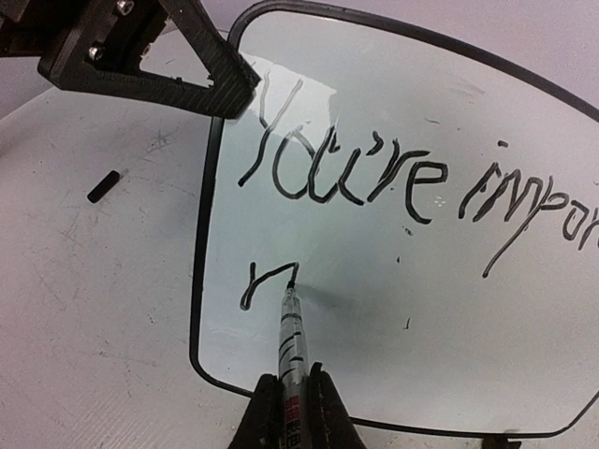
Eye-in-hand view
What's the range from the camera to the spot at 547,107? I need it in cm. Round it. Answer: 10 cm
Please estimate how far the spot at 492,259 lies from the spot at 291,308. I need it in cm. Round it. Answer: 9 cm
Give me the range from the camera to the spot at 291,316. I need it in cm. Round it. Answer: 12 cm
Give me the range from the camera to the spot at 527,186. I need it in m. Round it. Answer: 0.11 m
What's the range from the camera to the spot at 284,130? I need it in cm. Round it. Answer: 13 cm
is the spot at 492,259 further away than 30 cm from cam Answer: No
